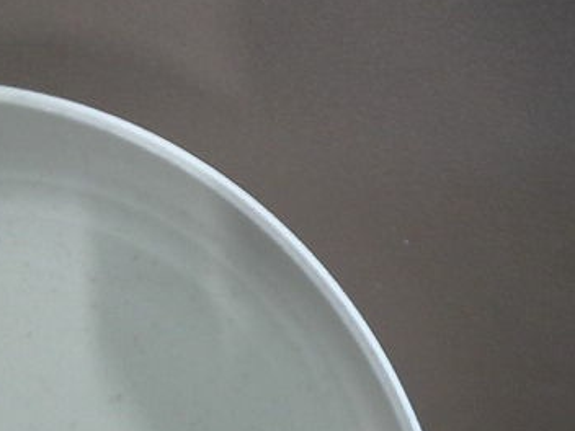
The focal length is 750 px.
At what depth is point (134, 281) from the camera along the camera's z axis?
175mm

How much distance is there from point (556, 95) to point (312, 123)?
0.054 meters

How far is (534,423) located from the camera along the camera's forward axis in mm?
165

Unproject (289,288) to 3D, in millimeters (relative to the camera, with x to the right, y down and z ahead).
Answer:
(1, 15, 163)

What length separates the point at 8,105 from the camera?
0.161 meters

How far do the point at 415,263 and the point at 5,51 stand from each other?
0.106 meters

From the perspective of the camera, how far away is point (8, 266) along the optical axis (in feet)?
0.592

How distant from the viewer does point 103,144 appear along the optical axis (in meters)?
0.164

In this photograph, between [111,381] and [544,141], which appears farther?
[111,381]

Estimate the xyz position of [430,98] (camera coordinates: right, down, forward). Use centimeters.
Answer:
(3.1, -2.6, 16.2)

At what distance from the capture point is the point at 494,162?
16.1 cm

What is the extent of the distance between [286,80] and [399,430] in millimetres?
78

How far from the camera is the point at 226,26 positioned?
0.555ft

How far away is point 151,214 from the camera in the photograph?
0.558ft

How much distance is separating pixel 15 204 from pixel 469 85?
0.104 meters

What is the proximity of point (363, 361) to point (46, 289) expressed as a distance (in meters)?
0.074

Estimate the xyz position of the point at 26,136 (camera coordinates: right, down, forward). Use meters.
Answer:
(-0.055, -0.017, 0.166)

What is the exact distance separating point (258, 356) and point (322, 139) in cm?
5.0

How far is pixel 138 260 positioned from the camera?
17.4 cm

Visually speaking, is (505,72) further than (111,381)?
No
